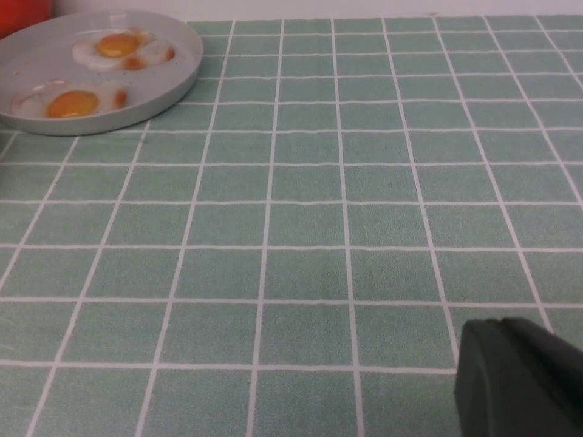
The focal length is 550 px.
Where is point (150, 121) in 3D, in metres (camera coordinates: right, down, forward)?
(-0.110, -0.076, 0.430)

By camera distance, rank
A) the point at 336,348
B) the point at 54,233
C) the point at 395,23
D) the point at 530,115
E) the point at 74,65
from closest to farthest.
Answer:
the point at 336,348 → the point at 54,233 → the point at 530,115 → the point at 74,65 → the point at 395,23

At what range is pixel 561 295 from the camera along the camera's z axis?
287mm

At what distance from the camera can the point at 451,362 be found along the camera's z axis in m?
0.262

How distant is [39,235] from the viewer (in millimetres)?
338

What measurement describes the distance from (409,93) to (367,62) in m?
0.062

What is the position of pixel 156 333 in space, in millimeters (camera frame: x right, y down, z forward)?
(-69, 59, 280)

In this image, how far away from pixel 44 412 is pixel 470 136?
317 millimetres

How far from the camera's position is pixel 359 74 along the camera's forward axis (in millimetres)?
469

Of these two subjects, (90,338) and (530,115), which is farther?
(530,115)

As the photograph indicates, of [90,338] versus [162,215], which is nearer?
[90,338]

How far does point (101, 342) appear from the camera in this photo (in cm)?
27.8

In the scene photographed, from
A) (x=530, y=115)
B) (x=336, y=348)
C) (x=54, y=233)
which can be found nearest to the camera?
(x=336, y=348)

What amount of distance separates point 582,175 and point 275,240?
7.90 inches

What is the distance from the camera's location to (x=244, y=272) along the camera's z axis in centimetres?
30.9

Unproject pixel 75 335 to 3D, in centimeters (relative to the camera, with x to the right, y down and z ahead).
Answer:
(-11.1, 6.0, 28.1)

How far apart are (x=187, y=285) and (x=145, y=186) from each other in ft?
0.321

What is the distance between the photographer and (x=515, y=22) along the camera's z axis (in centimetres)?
52.6

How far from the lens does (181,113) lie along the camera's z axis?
436 millimetres

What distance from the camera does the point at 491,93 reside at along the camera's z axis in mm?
437

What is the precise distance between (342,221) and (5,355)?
0.198 metres

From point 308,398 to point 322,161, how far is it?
18.0 centimetres

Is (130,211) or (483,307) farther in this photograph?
(130,211)
